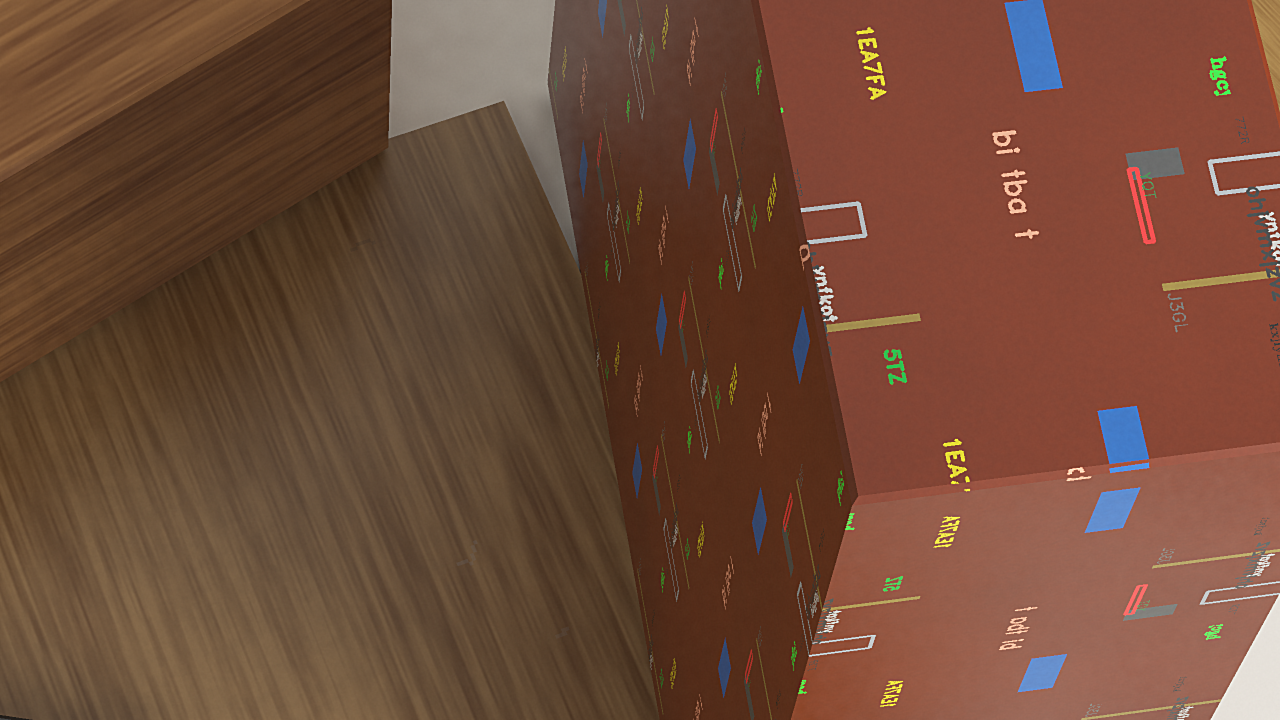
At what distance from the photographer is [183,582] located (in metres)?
0.697

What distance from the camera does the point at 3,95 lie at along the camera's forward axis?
655mm

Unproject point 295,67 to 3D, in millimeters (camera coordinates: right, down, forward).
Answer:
(-55, -47, 683)

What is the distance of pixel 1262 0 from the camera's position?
1734 millimetres

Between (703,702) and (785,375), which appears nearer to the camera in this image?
(785,375)

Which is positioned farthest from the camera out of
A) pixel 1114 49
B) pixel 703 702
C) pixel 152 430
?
pixel 152 430

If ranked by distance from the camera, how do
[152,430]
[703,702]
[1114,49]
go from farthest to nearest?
[152,430] > [703,702] > [1114,49]

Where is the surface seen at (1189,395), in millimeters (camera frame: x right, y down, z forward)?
(64, 4, 497)

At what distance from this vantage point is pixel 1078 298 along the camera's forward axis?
1.644ft

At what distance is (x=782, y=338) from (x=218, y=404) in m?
0.208

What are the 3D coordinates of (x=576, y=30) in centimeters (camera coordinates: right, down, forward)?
(-1.0, -5.4, 69.0)

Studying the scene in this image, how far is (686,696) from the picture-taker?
65.5cm

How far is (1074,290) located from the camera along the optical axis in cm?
50.1

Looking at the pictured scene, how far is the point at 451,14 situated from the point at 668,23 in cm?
16.5

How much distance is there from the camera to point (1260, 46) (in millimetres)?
517

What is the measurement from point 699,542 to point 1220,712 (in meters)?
0.124

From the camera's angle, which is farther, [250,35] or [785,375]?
[250,35]

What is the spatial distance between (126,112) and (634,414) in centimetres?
9.3

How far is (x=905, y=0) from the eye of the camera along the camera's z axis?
1.694 feet

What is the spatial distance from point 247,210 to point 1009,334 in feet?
0.803

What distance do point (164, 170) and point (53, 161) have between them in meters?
0.031

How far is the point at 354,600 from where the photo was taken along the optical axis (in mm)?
698
